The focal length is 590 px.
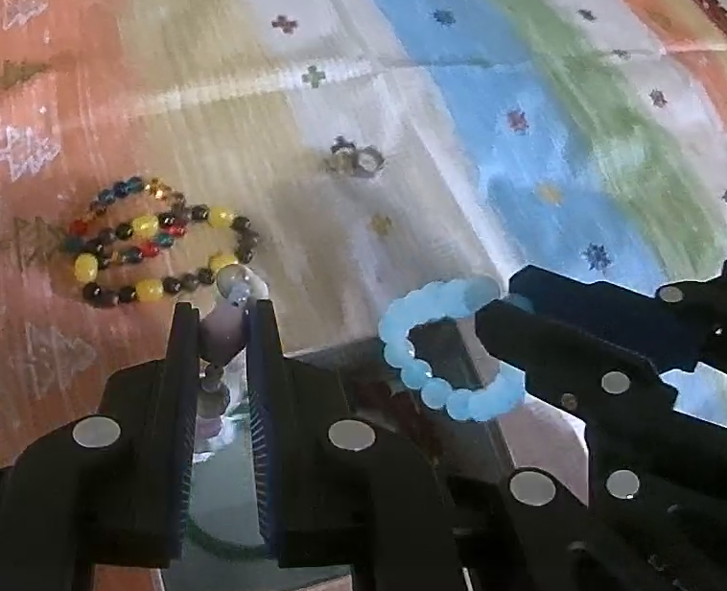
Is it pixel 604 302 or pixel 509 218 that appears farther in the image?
pixel 509 218

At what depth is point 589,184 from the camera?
408mm

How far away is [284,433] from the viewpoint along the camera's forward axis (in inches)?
3.22

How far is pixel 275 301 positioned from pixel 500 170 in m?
0.182

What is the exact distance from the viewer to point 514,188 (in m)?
0.385

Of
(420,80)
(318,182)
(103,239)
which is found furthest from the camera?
(420,80)

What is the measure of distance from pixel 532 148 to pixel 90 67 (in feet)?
1.030

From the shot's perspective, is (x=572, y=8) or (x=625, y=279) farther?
(x=572, y=8)

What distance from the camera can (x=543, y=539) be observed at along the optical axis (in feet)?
0.210

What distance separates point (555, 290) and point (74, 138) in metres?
0.286

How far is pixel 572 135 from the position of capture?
0.426 metres

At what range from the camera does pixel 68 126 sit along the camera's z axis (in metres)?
0.313

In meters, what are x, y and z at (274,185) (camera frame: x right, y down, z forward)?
(-0.051, -0.064, 0.335)

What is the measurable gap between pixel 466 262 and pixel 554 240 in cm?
7.3

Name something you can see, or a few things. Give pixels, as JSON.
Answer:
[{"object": "small ring", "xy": [363, 158]}, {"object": "multicoloured bead necklace", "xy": [157, 250]}, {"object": "light blue bead bracelet", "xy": [441, 353]}]

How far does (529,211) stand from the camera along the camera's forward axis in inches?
14.90

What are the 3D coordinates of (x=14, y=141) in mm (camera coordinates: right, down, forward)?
(-206, -88, 297)

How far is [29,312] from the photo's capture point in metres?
0.261
